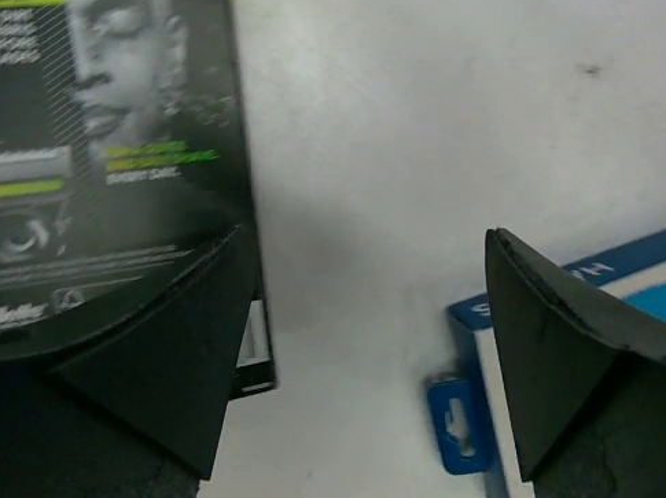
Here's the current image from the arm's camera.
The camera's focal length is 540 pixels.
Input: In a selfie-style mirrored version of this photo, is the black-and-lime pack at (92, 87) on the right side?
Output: yes
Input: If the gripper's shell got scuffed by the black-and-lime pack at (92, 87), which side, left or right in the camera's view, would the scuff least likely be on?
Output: right
